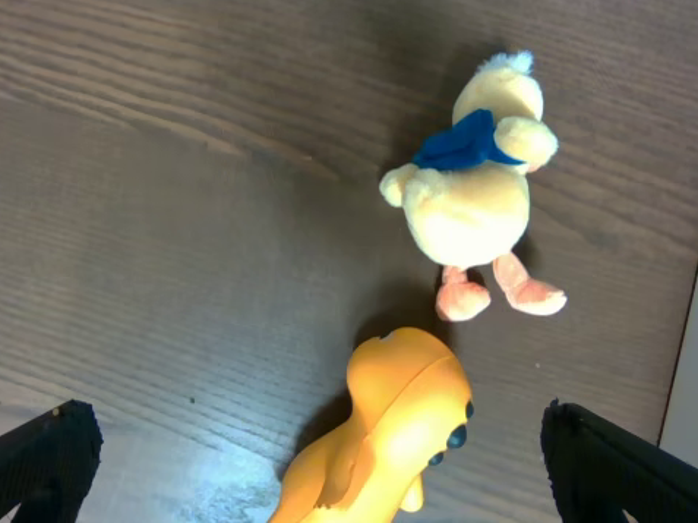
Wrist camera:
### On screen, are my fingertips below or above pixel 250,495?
In the 2D image, the fingertips are above pixel 250,495.

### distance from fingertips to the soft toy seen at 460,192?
About 17.7 centimeters straight-line.

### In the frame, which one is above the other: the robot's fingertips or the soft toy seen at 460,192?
The soft toy seen at 460,192 appears above the robot's fingertips in the frame.

